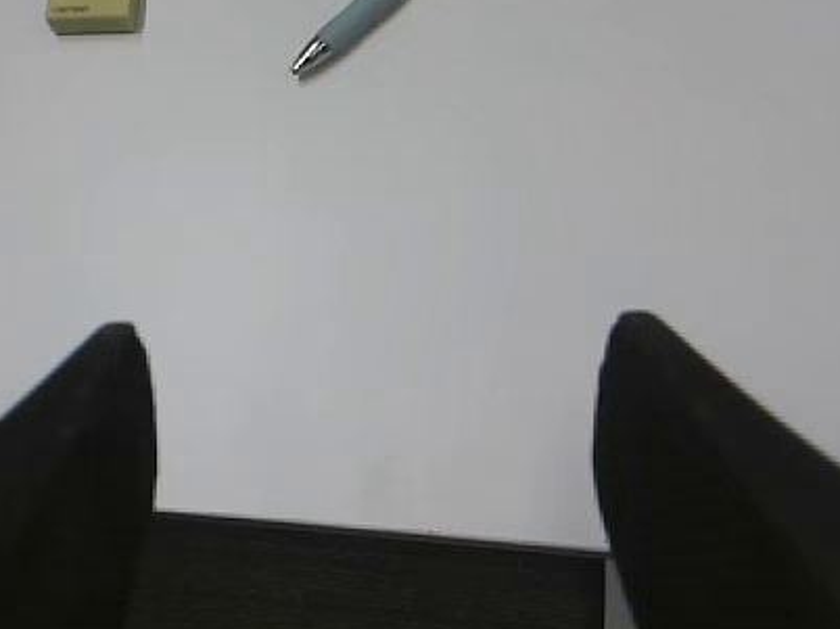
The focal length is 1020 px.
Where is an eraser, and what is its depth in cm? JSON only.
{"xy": [88, 3], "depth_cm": 38.6}
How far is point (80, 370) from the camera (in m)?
0.103
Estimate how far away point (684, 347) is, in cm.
10.9
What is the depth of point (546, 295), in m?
0.336
